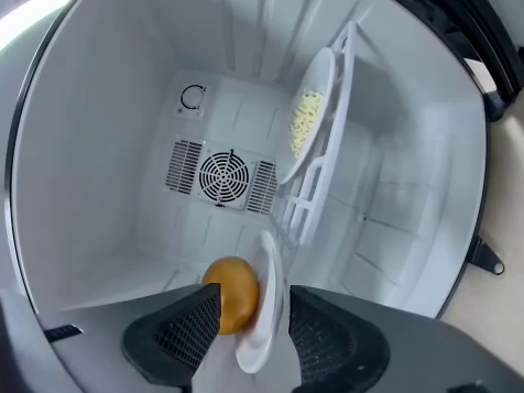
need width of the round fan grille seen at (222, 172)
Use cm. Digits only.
7.7
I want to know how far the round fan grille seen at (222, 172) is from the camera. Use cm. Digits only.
25.1
